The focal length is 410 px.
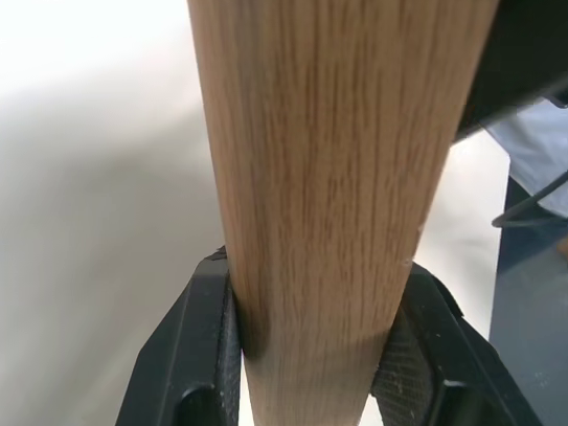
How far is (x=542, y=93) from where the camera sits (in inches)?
2.54

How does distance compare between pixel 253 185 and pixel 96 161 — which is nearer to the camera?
pixel 253 185

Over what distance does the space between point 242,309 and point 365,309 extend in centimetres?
2.1

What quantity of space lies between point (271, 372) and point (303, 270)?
0.029 m

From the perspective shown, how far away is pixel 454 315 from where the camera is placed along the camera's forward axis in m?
0.069

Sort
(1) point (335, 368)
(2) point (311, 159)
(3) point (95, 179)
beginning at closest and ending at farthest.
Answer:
(2) point (311, 159), (1) point (335, 368), (3) point (95, 179)

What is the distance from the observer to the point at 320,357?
75 mm

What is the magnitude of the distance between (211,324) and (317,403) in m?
0.038

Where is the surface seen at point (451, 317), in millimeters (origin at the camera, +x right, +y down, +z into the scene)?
(27, 17, 67)

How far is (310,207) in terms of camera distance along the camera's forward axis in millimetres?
58

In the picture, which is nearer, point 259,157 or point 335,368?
point 259,157

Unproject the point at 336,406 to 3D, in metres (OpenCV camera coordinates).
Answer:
(0.011, 0.042, 0.088)

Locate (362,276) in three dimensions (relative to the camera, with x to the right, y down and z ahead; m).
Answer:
(0.012, 0.010, 0.063)

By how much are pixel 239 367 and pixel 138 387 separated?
0.074ft

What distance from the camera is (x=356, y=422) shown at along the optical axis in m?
0.095

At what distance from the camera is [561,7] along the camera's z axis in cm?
5.6

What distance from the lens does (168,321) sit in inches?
2.55

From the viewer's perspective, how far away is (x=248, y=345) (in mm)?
78

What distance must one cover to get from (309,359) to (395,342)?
0.016 m

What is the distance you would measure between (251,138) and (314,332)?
3.5 cm

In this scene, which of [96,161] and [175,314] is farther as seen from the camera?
[96,161]

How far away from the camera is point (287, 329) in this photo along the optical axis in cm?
7.0

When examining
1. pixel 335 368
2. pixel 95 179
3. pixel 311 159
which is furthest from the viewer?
pixel 95 179
